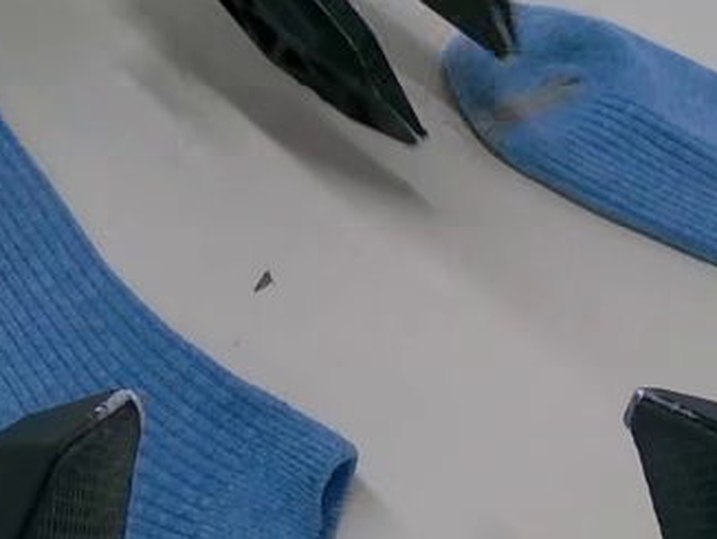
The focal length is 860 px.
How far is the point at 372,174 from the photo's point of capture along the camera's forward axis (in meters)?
0.238

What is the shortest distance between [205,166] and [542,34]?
11.0 cm

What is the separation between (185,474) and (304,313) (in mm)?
52

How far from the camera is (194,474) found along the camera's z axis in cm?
17.2

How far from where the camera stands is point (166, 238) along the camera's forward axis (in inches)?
8.43

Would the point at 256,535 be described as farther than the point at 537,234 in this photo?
No

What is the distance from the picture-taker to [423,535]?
6.96 inches

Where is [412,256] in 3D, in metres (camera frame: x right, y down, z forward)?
(0.014, -0.003, 0.224)

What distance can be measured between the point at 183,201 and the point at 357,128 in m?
0.056

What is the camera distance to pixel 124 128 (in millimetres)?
233

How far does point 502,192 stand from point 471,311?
0.041 m

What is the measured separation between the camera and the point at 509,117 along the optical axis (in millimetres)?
247

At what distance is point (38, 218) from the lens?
0.668ft

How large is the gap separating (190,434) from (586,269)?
113 mm

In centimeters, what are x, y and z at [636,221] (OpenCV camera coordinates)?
(7.4, -1.3, 23.4)

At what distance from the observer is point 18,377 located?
0.179 m

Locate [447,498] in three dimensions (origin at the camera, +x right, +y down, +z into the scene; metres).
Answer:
(0.019, 0.049, 0.183)

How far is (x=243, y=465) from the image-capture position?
17.4 centimetres

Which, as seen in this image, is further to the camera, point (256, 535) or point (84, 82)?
point (84, 82)

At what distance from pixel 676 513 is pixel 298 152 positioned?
16.3 cm
